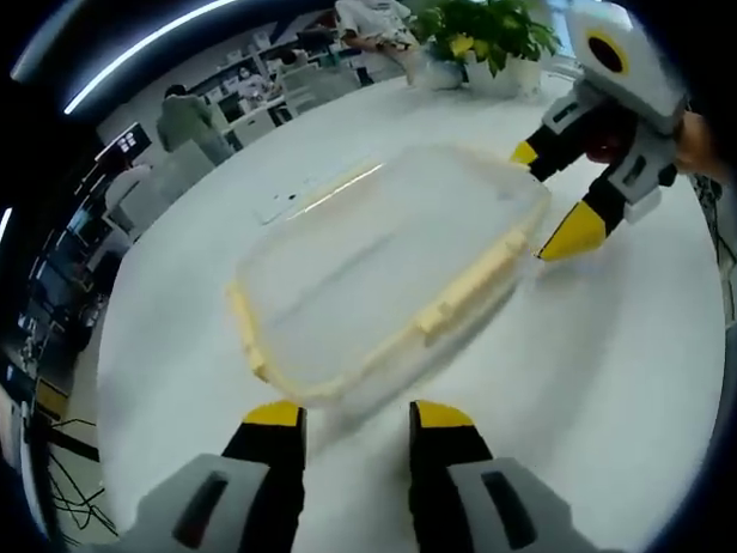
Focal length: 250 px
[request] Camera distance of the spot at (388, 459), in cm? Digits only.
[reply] 11.5
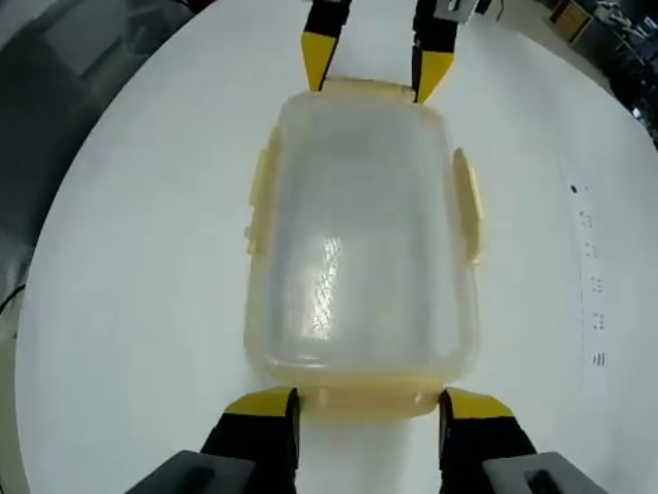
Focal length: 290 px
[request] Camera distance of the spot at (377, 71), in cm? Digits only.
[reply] 29.8
